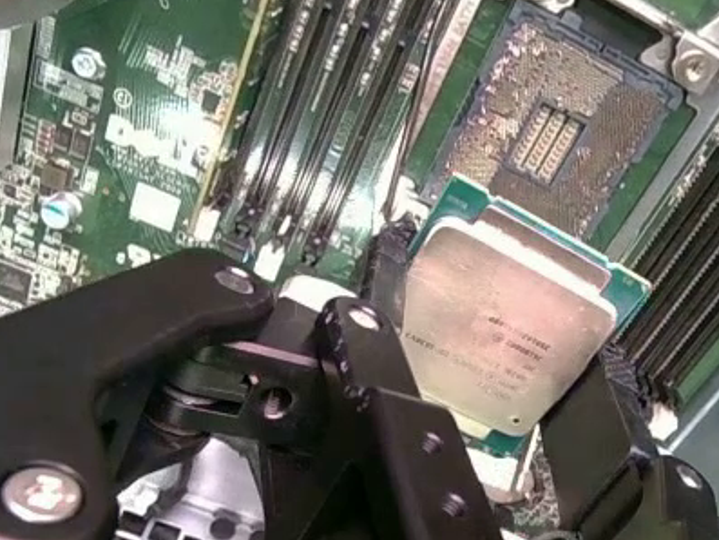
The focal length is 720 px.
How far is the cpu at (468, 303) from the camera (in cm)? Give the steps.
Physical span ≈ 4.4 cm
Opposite edges: (407, 267), (582, 371)
Span in the image = √((582 - 407)² + (371 - 267)²) = 204 px
Depth = focal length · physical span / span in the image = 720 · 4.4 / 204 = 15.5 cm
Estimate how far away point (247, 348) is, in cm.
10.2
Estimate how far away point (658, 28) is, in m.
0.178
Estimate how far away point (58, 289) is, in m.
0.228
